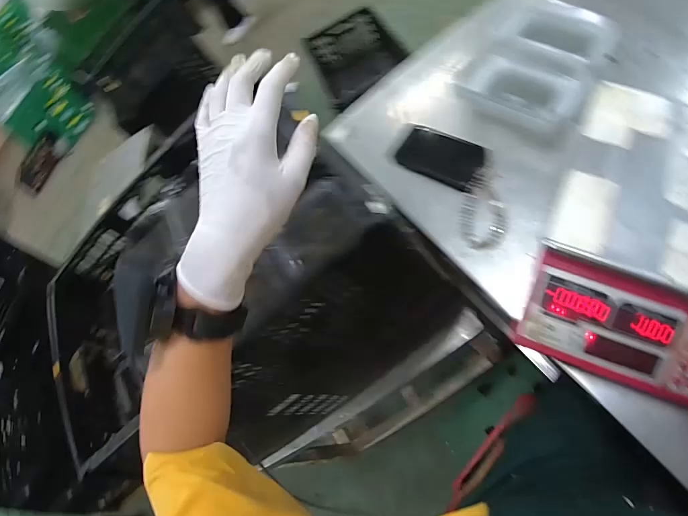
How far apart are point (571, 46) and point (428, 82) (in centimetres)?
23.6

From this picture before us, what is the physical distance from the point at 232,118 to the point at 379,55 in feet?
6.053

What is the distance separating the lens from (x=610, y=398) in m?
0.347

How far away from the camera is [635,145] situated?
329 millimetres

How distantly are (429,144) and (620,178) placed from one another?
28.8 cm

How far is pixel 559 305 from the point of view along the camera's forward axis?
36.5cm

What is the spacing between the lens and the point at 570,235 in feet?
1.110

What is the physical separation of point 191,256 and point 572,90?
0.505m

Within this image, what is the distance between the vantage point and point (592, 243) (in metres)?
0.328

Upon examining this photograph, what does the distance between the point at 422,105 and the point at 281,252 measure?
0.304m

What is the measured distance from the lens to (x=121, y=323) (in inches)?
10.53

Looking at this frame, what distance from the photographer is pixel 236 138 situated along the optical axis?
0.278 metres

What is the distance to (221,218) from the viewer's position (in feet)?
0.938

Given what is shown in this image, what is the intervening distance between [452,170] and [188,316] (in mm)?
392

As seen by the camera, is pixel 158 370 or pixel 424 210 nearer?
pixel 158 370

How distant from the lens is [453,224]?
0.505 metres

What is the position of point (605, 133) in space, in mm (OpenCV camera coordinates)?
(266, -124, 348)

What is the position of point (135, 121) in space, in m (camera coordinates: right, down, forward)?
(-0.967, -0.582, 1.632)

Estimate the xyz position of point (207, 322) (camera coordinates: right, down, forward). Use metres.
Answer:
(-0.099, 0.047, 0.286)
